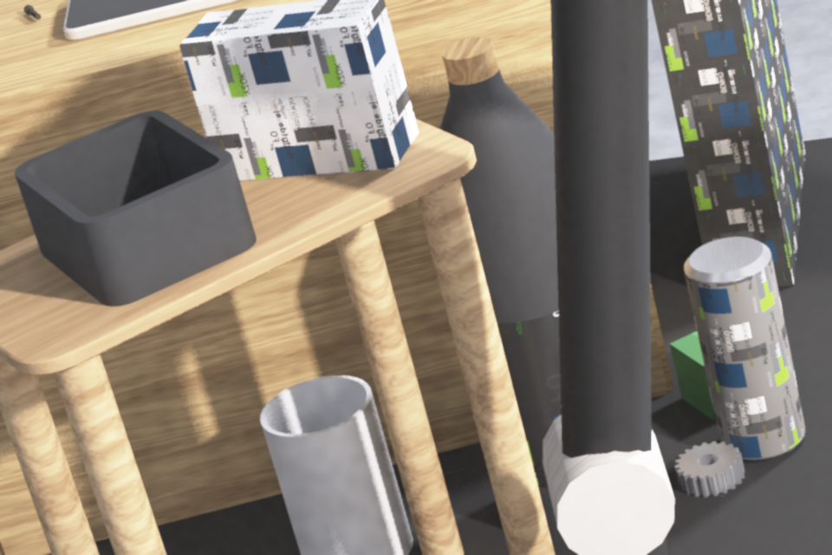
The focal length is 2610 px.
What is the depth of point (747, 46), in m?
1.723
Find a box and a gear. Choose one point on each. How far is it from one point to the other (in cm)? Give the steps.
Box: at (302, 88), depth: about 137.1 cm
Gear: at (710, 469), depth: about 159.5 cm
Difference in the image plane: about 32.3 cm
Depth difference = 159.5 - 137.1 = 22.4 cm
Total distance = sqrt(difference in the image plane^2 + depth difference^2) = sqrt(32.3^2 + 22.4^2) = 39.3 cm
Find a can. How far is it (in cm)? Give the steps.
Location: (745, 347)
Edges: (723, 239), (767, 460)
Span in the image = sqrt((767 - 723)^2 + (460 - 239)^2) = 225 px
Real span: about 14.0 cm
Distance = focal length * real span / span in the image = 2610 * 14.0 / 225 = 162.4 cm
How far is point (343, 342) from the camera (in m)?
1.675
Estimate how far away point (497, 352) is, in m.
1.417
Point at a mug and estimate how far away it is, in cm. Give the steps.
Location: (335, 469)
Edges: (281, 488), (389, 458)
Span in the image = sqrt((389 - 281)^2 + (488 - 458)^2) = 112 px
Real span: about 6.8 cm
Distance = focal length * real span / span in the image = 2610 * 6.8 / 112 = 158.5 cm
